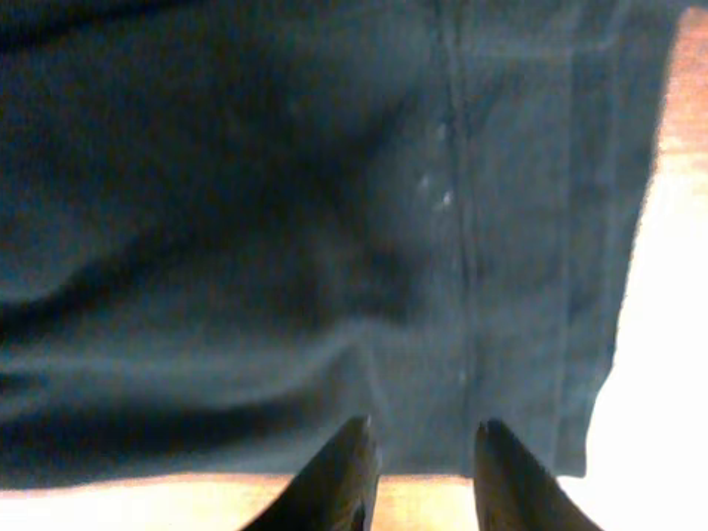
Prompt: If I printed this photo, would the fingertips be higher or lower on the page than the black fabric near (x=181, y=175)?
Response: Lower.

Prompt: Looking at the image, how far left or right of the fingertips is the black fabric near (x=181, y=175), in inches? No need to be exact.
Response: 2 inches left.

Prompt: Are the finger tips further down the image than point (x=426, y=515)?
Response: No.

